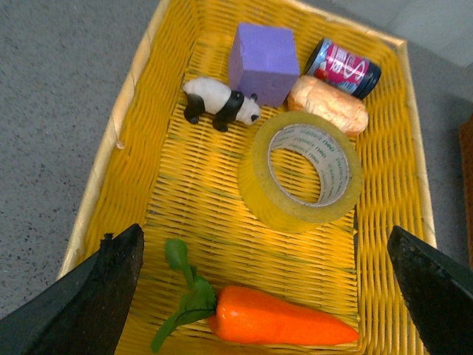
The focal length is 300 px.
Q1. If a printed copy of the photo were rotated by 180 degrees once, where would the yellow basket at 163,175 be, left or right?
A1. right

Q2. From the camera's view, is it false that the tape at 304,133 is to the left of the gripper?
A2. yes

